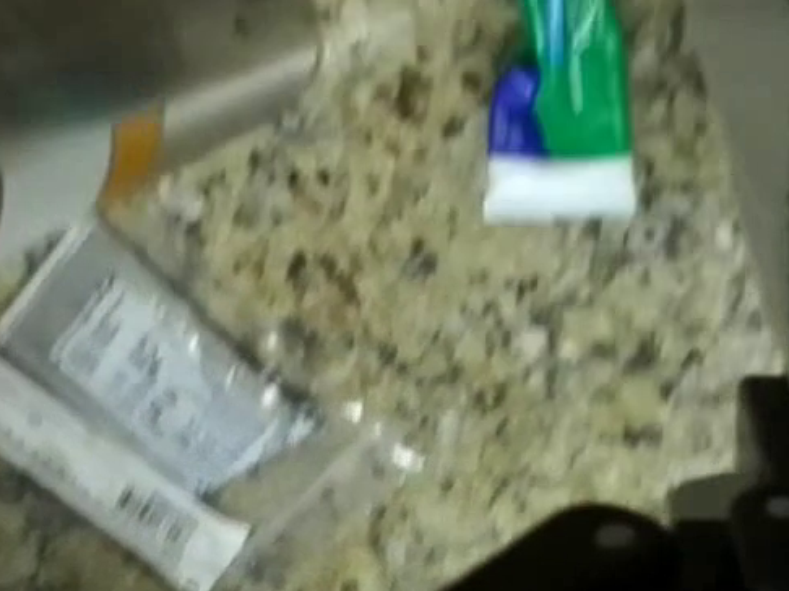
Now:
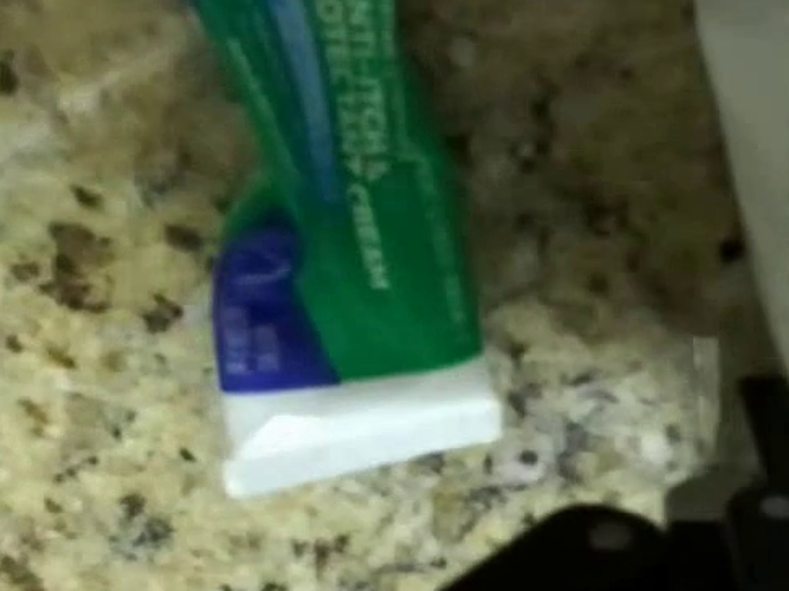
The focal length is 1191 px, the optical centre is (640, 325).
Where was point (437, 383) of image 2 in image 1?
[603, 168]
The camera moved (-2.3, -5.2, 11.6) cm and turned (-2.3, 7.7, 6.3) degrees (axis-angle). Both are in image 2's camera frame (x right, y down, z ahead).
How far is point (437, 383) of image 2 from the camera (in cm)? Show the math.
Match in image 1: (603, 168)
Lens distortion: small
With the camera's turn undone = (603, 168) rotated by (2.3, -7.7, -6.3) degrees = (421, 131)
Shift in y = 131 − 383 = -252 px
Pixels from centre = 131 − 325 = -194 px
Depth = (focal length × move down − pixels from centre × move ahead) ÷ shift = (1191 × (-5.2) − (-194) × 11.6) ÷ (-252) = (-6193.2 − (-2250.4)) ÷ (-252) = -3942.8 ÷ (-252) = 15.6 cm
